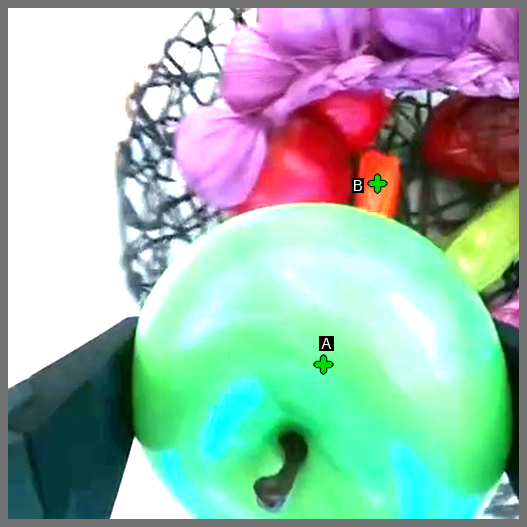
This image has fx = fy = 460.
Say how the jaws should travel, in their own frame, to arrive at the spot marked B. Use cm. 6 cm right, 0 cm up, 17 cm forward
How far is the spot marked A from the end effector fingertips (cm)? 3 cm
